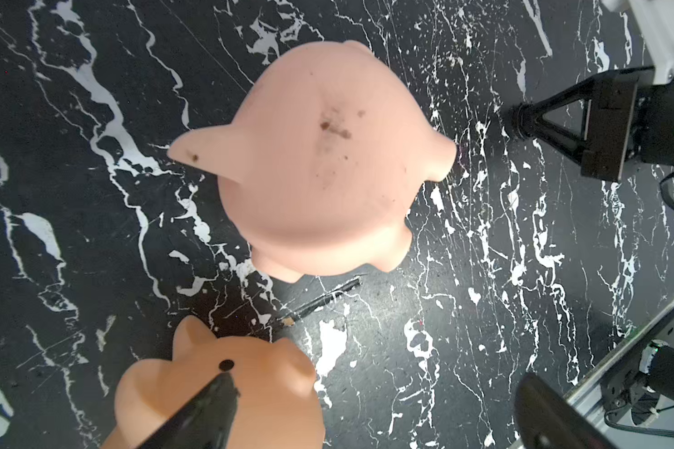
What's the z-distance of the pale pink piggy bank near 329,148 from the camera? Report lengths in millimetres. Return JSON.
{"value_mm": 126}
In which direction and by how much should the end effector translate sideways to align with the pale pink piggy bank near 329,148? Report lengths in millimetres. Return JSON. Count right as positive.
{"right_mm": -20}
